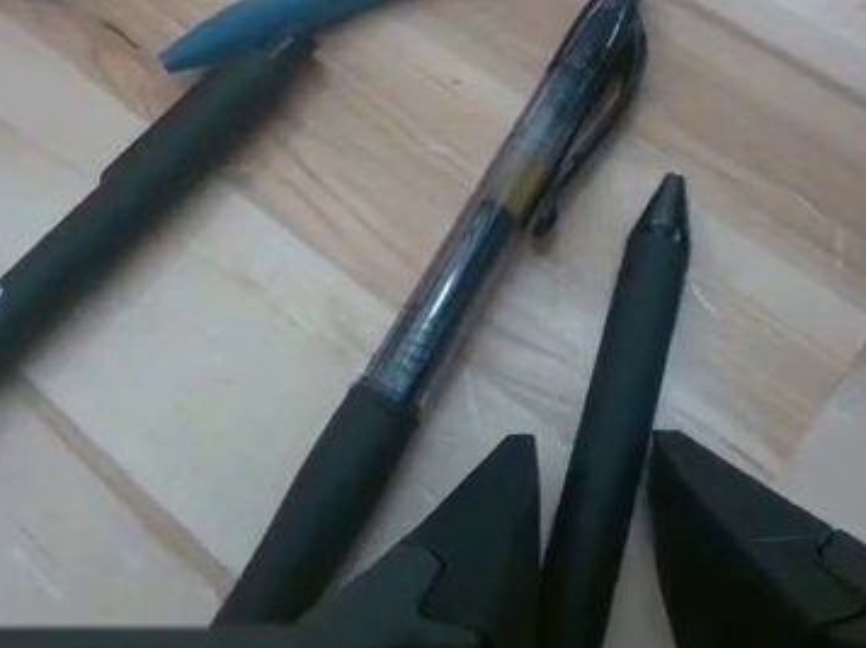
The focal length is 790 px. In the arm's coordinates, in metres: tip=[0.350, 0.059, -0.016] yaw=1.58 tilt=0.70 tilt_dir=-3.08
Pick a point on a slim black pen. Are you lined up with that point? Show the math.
Slim black pen: pixel (631, 333)
Where the gripper would land if lowered straight down: (596, 455)
Gap right in the picture ≈ 0.005 m
Gap up in the picture ≈ 0.017 m
Picture right, in the arm's axes = (cos(yaw), sin(yaw)) = (cos(1.58), sin(1.58)) = (-0.009, 1.000)
Picture up, in the arm's axes = (-sin(yaw), cos(yaw)) = (-1.000, -0.009)
Move = gap right · picture right + gap up · picture up = 0.005 · (-0.009, 1.000) + 0.017 · (-1.000, -0.009) = (-0.017, 0.005) m
New position = tip + move = (0.350, 0.059) + (-0.017, 0.005) = (0.333, 0.064) m
Length of the move = √((-0.017)² + 0.005²) = 0.018 m
Lined up (within 0.02 m)? 0.018 < 0.02, so yes
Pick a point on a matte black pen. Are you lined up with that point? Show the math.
Matte black pen: pixel (35, 304)
Where the gripper would land if lowered straight down: (596, 455)
Gap right in the picture ≈ -0.086 m
Gap up in the picture ≈ 0.024 m
Picture right, in the arm's axes = (cos(yaw), sin(yaw)) = (cos(1.58), sin(1.58)) = (-0.009, 1.000)
Picture up, in the arm's axes = (-sin(yaw), cos(yaw)) = (-1.000, -0.009)
Move = gap right · picture right + gap up · picture up = -0.086 · (-0.009, 1.000) + 0.024 · (-1.000, -0.009) = (-0.023, -0.086) m
New position = tip + move = (0.350, 0.059) + (-0.023, -0.086) = (0.327, -0.027) m
Length of the move = √((-0.023)² + (-0.086)²) = 0.089 m
Lined up (within 0.02 m)? 0.089 ≥ 0.02, so no
